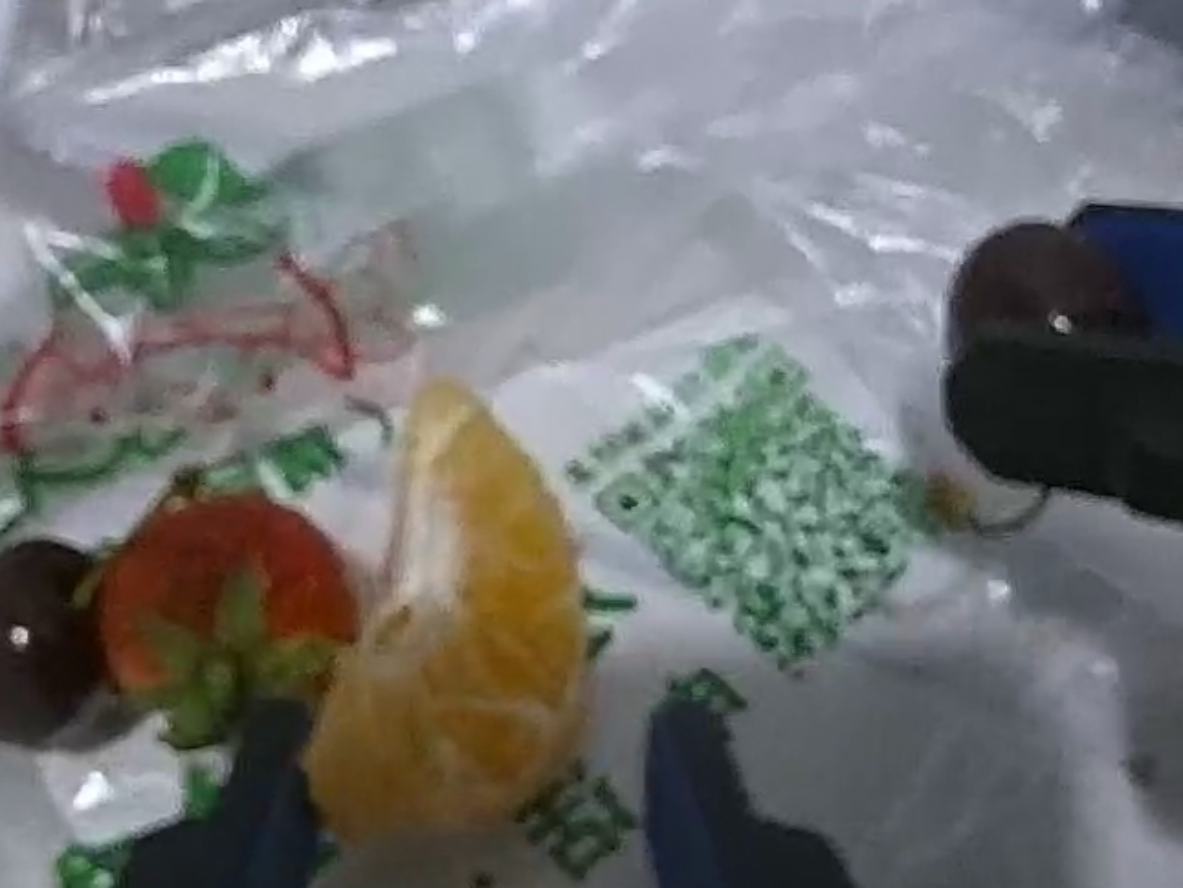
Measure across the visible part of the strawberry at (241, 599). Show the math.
Real span ≈ 3.2 cm
Opposite edges: (134, 707), (316, 525)
Span in pixels = sqrt((316 - 134)^2 + (707 - 525)^2) = 257 px
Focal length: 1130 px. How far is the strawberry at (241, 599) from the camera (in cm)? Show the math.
Distance = focal length * real span / span in pixels = 1130 * 3.2 / 257 = 14.1 cm
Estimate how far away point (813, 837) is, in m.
0.09
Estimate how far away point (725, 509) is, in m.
0.17
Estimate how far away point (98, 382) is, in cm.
15.1
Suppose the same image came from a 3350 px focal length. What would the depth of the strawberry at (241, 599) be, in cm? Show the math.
Distance = focal length * real span / span in pixels = 3350 * 3.2 / 257 = 41.7 cm
